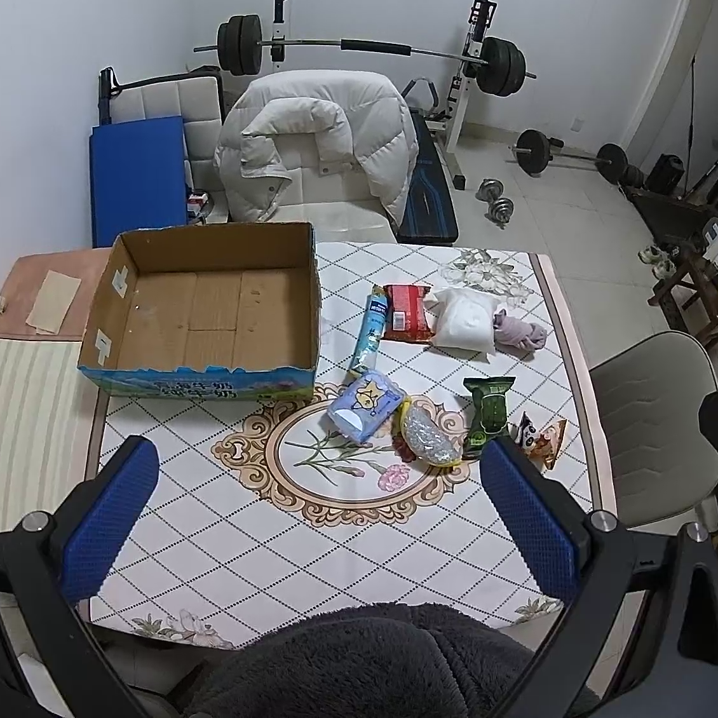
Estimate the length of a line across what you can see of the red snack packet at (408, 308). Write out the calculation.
True size ≈ 9.7 cm
Edges: (407, 342), (409, 284)
Size in the image = √((409 − 407)² + (342 − 284)²) = 58 px
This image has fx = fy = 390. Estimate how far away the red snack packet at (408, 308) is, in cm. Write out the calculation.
Depth = focal length × true size / size in the image = 390 × 9.7 / 58 = 65.2 cm
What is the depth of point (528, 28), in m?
1.529
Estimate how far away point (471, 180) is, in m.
1.991
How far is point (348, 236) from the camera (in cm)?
115.7
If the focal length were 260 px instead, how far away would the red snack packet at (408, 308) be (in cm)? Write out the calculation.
Depth = focal length × true size / size in the image = 260 × 9.7 / 58 = 43.5 cm
